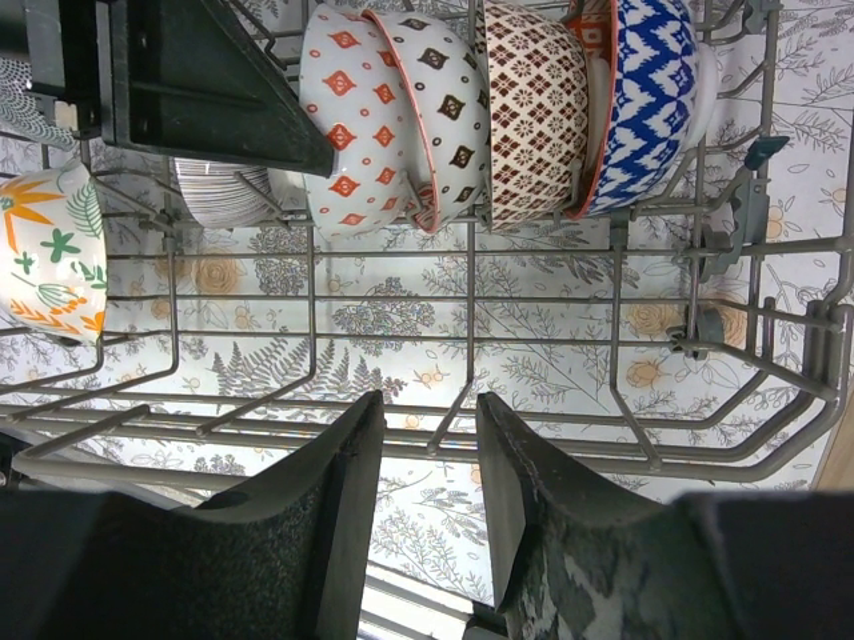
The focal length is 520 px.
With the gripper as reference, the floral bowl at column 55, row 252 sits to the left.
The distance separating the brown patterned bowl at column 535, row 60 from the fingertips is 158 millimeters.
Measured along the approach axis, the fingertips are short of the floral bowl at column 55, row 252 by 142 millimeters.
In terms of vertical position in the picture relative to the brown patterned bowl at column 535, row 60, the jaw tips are further down.
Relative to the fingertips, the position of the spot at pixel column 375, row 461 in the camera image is lower.
